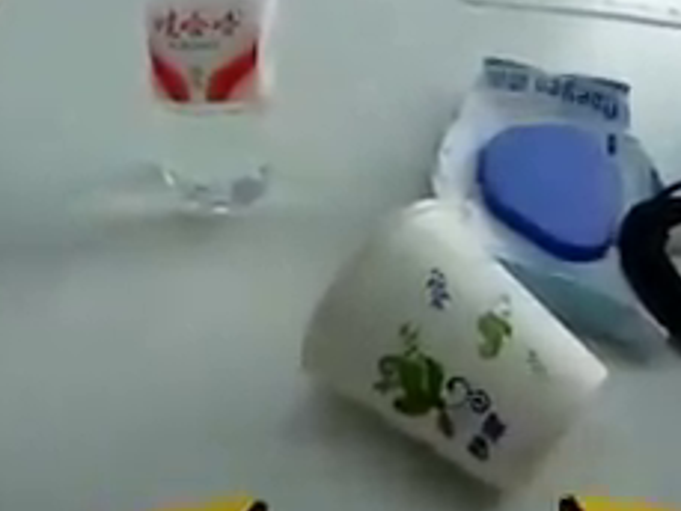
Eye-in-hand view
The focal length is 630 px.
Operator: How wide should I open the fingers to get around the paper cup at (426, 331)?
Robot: 8.0 centimetres
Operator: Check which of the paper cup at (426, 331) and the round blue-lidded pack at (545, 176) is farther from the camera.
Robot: the round blue-lidded pack
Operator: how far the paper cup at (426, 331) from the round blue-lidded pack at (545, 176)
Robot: 16.1 centimetres
